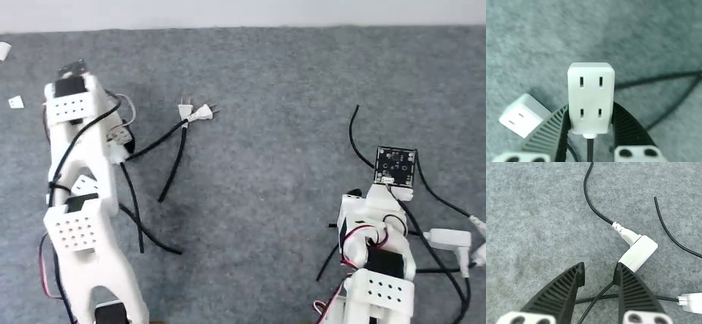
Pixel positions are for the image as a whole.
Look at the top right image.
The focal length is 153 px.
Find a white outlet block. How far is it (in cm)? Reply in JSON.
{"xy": [591, 98], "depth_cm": 10.4}
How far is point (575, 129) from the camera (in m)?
0.11
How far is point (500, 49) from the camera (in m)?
0.14
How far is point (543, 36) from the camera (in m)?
0.13
